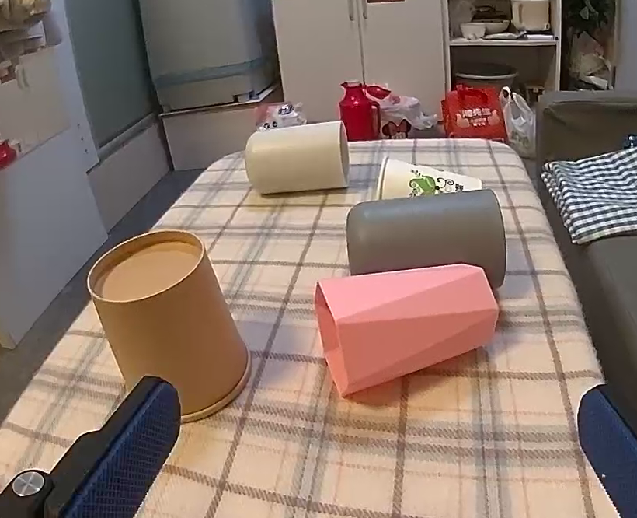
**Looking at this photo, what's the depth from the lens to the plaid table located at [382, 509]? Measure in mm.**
205

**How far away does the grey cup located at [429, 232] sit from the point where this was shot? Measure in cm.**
29.7

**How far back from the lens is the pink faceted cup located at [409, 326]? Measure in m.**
0.244

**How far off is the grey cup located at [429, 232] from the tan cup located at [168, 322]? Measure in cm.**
16.6

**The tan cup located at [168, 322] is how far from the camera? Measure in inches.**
9.5

